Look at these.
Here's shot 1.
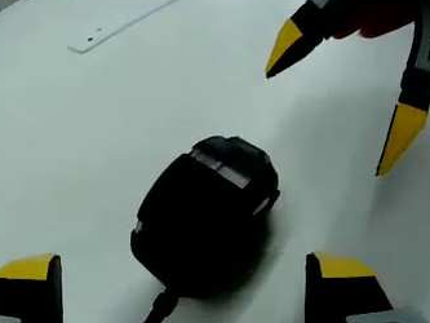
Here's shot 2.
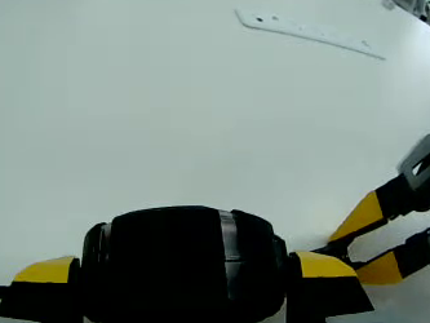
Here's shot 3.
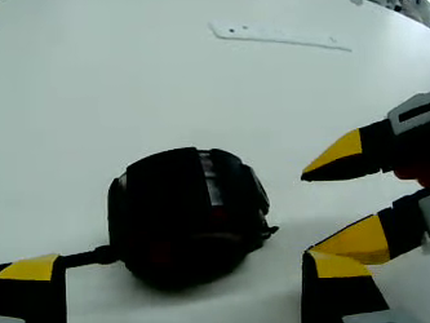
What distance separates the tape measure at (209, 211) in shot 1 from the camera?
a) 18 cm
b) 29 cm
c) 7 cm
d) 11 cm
d
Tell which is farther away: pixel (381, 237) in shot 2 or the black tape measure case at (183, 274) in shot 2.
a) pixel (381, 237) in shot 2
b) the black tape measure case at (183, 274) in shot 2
a
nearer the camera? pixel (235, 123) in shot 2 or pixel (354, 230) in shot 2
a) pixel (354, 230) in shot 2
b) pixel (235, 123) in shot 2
a
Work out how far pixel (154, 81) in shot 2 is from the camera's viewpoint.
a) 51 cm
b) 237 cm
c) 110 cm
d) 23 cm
d
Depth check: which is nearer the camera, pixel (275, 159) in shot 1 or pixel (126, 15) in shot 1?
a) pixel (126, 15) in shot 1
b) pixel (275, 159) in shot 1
b
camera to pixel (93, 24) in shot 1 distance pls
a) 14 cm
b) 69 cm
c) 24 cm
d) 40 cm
d
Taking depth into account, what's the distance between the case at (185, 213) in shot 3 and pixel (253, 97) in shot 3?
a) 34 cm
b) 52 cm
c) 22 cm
c
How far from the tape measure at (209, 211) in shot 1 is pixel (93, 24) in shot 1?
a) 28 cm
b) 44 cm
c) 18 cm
b
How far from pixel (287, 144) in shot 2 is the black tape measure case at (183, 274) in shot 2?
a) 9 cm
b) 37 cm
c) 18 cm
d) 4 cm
c
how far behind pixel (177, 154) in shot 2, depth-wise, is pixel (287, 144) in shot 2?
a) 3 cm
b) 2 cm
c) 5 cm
a
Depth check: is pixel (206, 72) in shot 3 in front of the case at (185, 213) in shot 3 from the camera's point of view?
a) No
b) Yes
a
